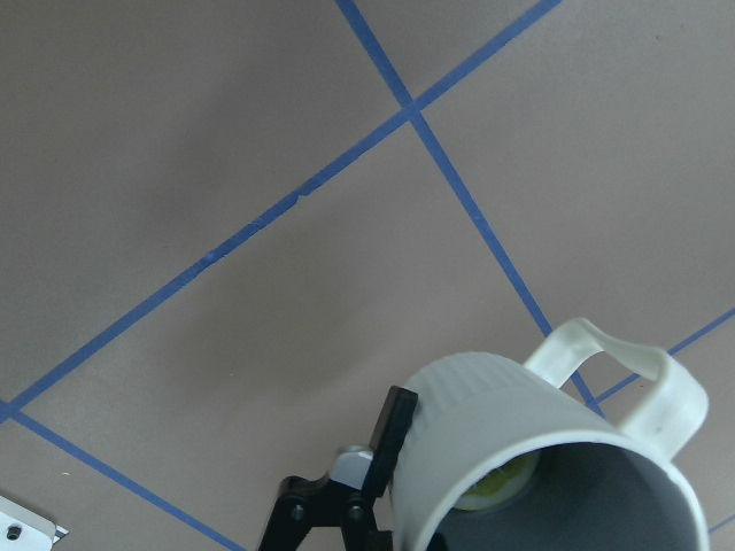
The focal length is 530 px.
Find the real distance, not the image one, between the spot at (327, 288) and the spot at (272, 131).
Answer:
0.134 m
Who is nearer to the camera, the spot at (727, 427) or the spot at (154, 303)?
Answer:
the spot at (154, 303)
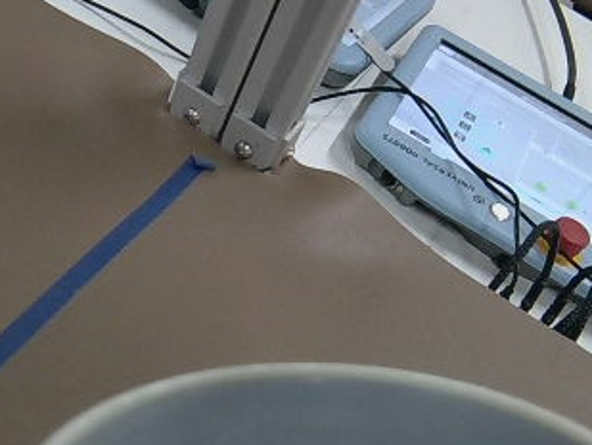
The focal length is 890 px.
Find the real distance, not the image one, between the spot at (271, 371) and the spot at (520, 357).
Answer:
0.333 m
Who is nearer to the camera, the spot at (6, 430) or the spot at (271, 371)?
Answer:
the spot at (271, 371)
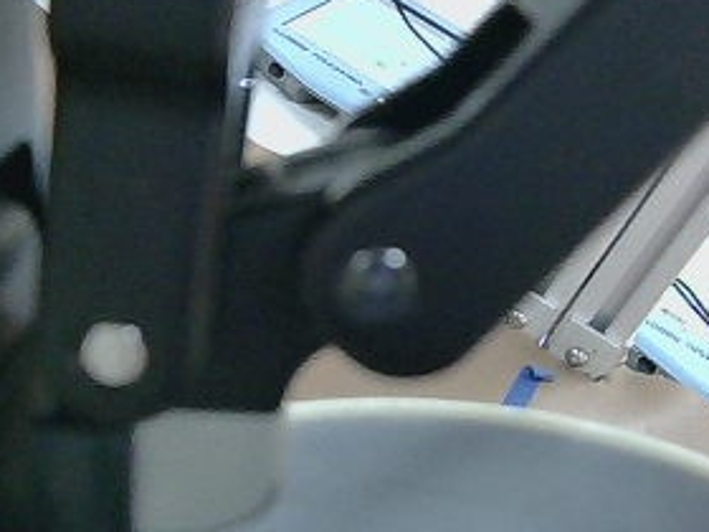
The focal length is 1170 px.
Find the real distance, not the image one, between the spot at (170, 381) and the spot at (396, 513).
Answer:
0.068 m
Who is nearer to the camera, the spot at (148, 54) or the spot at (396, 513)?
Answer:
the spot at (148, 54)
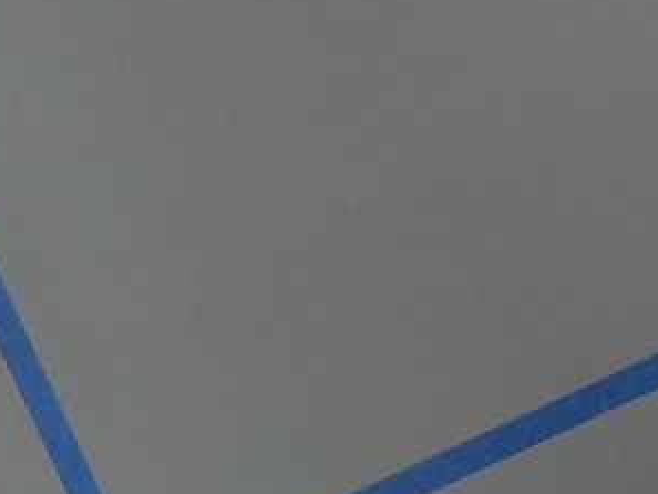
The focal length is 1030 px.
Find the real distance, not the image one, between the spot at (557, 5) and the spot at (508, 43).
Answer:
0.019 m
